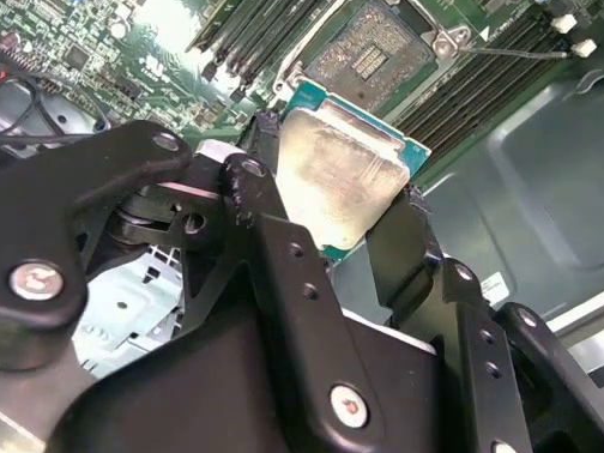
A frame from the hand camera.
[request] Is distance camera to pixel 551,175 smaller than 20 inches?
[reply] yes
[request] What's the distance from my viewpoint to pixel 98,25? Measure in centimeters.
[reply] 26.5 centimeters
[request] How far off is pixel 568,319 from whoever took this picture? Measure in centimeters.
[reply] 18.9 centimeters
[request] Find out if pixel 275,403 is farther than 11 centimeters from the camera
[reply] no
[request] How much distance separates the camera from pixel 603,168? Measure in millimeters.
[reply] 226 millimeters
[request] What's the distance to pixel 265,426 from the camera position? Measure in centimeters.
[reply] 6.3 centimeters
